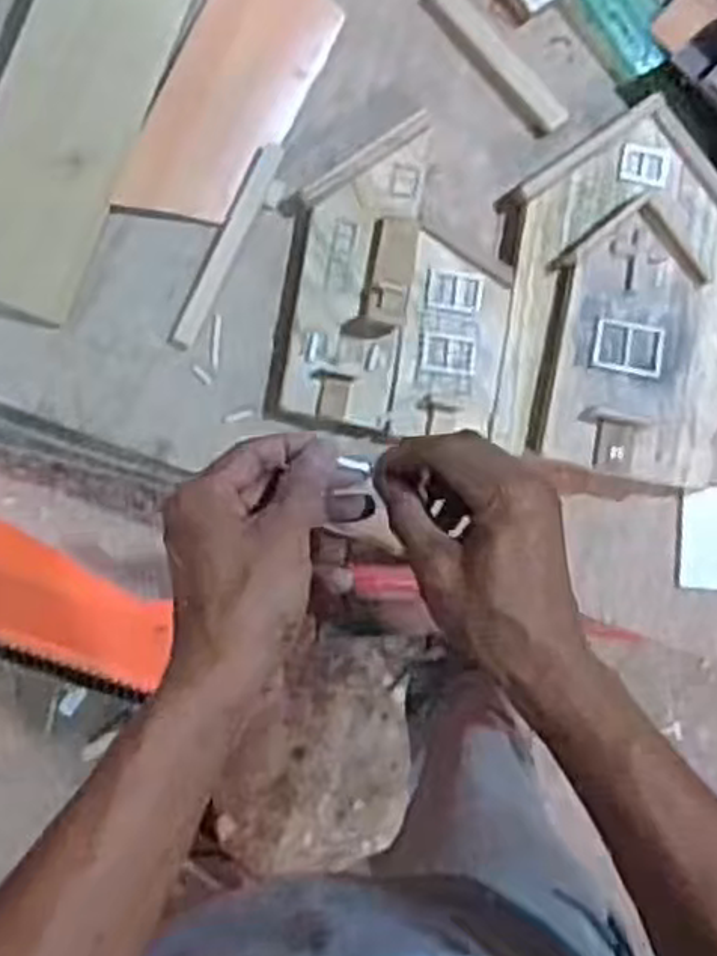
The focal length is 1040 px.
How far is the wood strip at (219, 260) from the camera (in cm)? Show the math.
Opposite edges: (276, 144), (177, 348)
Real size ≈ 14.1 cm
Apparent size = √((276 - 177)² + (348 - 144)²) = 227 px
Depth = focal length × real size / apparent size = 1040 × 14.1 / 227 = 64.6 cm
